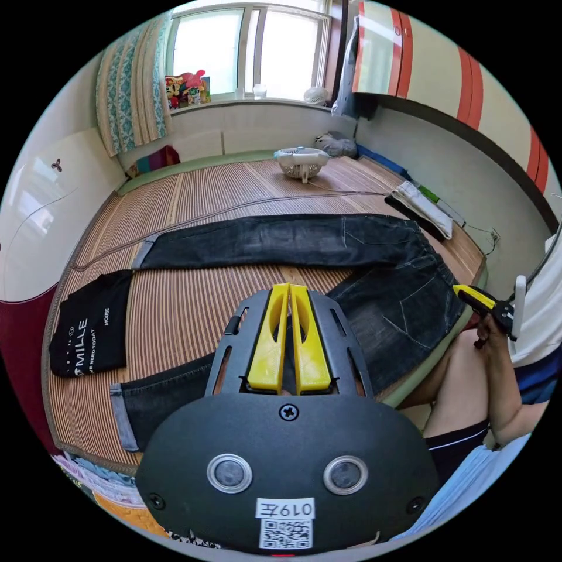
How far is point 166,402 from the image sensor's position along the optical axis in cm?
24.3

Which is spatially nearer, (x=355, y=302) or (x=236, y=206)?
(x=355, y=302)

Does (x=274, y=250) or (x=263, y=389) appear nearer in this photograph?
(x=263, y=389)

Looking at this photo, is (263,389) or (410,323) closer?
(263,389)

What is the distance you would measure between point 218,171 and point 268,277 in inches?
40.73

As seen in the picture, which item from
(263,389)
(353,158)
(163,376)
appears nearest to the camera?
(263,389)

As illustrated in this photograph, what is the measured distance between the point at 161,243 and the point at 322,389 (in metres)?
0.673

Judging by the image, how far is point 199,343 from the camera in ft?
1.090

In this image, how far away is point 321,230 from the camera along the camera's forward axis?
1.848ft

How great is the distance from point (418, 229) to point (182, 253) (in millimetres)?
1004

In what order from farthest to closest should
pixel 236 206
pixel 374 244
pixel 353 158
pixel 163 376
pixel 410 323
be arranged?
pixel 353 158 → pixel 236 206 → pixel 374 244 → pixel 410 323 → pixel 163 376

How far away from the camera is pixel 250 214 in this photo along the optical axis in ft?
2.009

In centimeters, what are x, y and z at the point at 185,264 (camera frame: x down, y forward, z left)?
(-6.5, 44.7, 29.7)

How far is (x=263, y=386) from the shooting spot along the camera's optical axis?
0.062 m

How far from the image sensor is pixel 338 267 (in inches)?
18.18

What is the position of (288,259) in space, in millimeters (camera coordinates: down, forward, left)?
(-77, 461, -12)

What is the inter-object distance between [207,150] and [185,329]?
1.724 m

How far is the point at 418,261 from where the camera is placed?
1.689ft

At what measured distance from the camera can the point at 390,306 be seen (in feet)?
1.393

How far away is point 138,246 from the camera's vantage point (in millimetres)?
503

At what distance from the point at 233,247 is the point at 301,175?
749 millimetres

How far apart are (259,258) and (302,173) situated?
757 millimetres

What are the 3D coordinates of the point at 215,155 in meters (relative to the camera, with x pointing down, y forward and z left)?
(-1.295, 1.252, 0.685)
